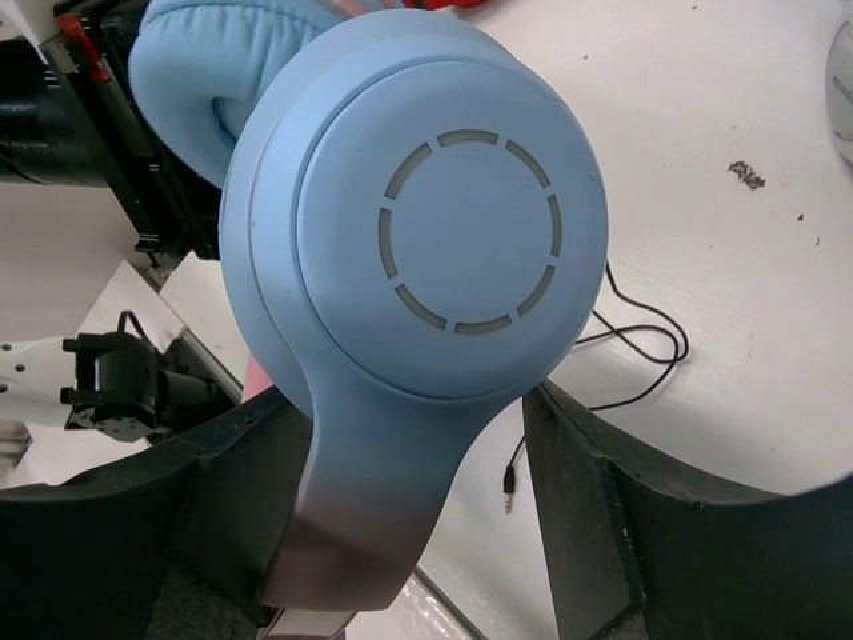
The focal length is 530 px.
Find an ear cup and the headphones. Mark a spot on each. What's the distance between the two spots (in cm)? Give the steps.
Ear cup: pixel (205, 56), depth: about 12.5 cm
Headphones: pixel (413, 216), depth: about 9.2 cm
Gap in the image plane: about 6.9 cm
Depth gap = 12.5 - 9.2 = 3.3 cm
Straight-line distance = sqrt(gap in the image plane^2 + depth gap^2) = sqrt(6.9^2 + 3.3^2) = 7.6 cm
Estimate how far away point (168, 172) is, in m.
0.19
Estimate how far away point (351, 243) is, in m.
0.09
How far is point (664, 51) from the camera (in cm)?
43.9
